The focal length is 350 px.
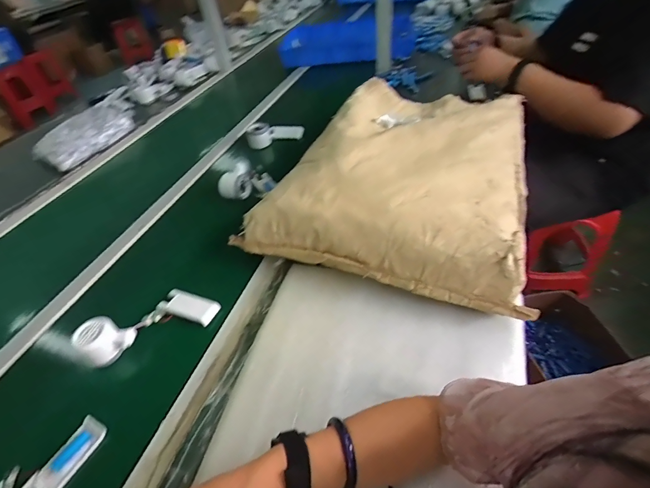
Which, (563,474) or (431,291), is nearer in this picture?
(563,474)

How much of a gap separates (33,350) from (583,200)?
4.764ft

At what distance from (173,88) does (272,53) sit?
0.476 m

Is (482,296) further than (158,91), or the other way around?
(158,91)

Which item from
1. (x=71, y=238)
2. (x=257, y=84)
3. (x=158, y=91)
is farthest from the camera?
(x=257, y=84)

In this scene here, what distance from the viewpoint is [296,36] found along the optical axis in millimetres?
1614

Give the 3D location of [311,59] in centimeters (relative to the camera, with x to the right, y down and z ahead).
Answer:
(-6.2, -84.1, 160.4)

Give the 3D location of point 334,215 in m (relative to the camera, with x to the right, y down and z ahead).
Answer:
(0.015, -0.044, 0.537)

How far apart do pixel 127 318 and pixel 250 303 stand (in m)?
0.351

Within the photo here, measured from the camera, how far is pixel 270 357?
50.8 cm

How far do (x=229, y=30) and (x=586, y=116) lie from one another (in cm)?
159.4

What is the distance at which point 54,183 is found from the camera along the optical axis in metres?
0.970

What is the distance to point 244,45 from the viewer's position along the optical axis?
1.726 metres

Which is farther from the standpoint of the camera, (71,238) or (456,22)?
(456,22)

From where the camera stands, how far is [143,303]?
0.780m

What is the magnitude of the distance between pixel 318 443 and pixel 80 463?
1.081 ft

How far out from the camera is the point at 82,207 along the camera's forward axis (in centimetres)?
76.0

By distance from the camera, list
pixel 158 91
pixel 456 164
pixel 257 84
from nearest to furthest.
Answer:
1. pixel 456 164
2. pixel 158 91
3. pixel 257 84

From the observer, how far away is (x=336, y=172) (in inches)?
23.11

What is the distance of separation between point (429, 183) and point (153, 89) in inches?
49.30

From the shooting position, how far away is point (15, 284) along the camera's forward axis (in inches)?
26.53

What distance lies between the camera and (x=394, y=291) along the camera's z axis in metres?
0.532

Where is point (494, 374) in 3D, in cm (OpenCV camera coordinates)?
(23.0, 17.7, 47.6)
